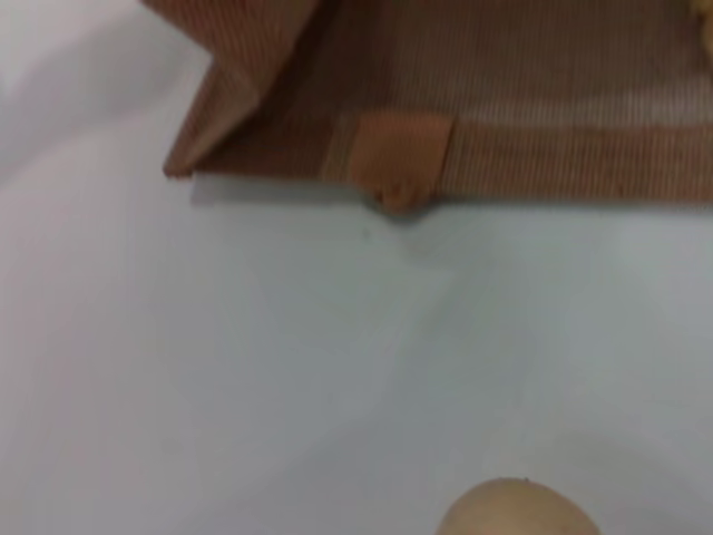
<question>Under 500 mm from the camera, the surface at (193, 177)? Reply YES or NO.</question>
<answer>YES.</answer>
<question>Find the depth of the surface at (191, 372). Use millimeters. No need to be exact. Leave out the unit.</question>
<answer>269</answer>
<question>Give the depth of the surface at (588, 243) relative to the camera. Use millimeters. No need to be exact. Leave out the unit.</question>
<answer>243</answer>
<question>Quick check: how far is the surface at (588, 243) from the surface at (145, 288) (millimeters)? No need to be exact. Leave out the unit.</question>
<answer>182</answer>
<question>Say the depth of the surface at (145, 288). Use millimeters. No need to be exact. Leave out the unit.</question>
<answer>292</answer>
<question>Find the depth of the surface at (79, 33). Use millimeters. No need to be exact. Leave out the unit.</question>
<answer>372</answer>
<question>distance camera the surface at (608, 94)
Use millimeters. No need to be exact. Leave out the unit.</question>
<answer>256</answer>
